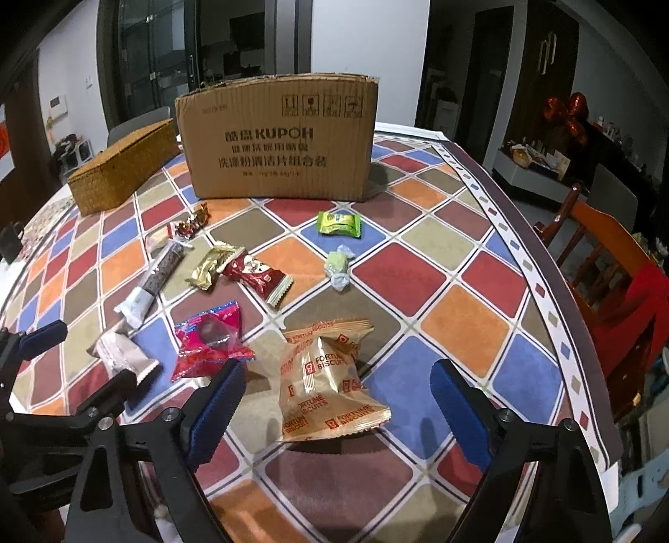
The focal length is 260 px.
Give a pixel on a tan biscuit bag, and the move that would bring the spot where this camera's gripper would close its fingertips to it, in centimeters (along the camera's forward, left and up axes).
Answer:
(326, 384), offset (-0.4, 0.7, -1.3)

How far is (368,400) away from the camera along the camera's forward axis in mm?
122

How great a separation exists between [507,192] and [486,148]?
2.236 ft

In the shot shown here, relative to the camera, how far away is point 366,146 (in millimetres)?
242

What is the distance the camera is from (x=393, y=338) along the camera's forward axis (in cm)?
18.5

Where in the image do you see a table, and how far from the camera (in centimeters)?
(473, 288), 22.0 centimeters

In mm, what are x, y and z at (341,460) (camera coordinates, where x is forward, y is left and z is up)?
(128, -2, -103)

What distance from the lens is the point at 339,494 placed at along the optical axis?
0.114m

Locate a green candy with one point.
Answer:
(341, 224)

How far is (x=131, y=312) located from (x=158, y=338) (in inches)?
1.59

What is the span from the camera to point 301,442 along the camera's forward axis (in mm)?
135

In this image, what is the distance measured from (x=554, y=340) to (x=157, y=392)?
0.345m

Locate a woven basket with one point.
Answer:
(121, 167)

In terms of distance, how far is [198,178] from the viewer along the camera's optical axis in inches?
10.93

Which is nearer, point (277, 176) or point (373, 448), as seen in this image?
point (373, 448)

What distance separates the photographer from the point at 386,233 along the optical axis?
0.870 ft

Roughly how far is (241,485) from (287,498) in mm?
29

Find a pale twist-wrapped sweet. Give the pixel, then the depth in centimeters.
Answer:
(341, 267), 21.5 centimeters

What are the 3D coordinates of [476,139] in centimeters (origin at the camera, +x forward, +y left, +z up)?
(232.9, -160.8, 172.7)

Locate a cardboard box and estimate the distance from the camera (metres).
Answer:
(280, 142), 0.242 metres

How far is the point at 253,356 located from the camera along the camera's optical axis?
0.141 m

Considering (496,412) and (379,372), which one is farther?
(379,372)
